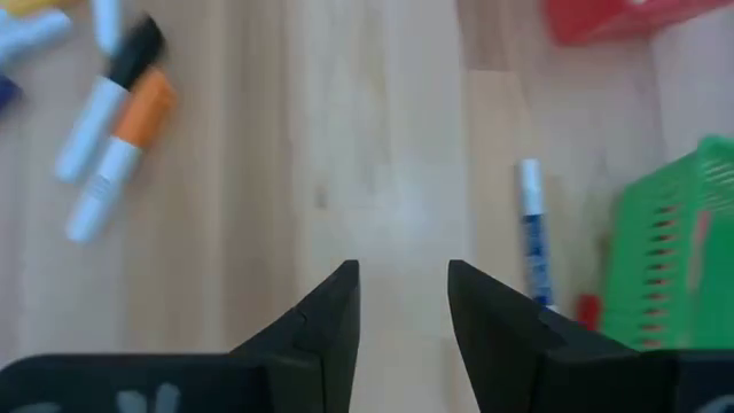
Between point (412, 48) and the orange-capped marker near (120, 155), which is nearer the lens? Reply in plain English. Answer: The orange-capped marker near (120, 155) sits closer.
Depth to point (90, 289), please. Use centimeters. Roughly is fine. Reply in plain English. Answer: Point (90, 289) sits about 17cm away.
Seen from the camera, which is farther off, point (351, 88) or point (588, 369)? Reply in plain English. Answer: point (351, 88)
